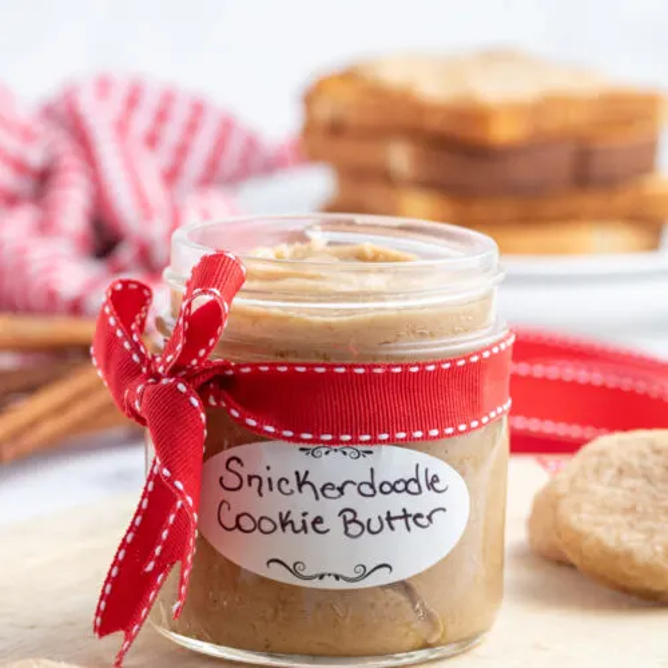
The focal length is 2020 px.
1. What depth would a depth sensor at the camera report for the cookie butter at (354,325)? In mm, please. No need to be exact.
403 mm
2. depth from camera for point (460,368)
In mm, please. No need to be exact.
415 mm
3. Assess if the jar rim at (408,279) is at a larger distance from the camera than the golden brown cookie at (545,525).
No
4. Taking 800 mm as the threshold, is point (301,504) beyond it from the camera?
No
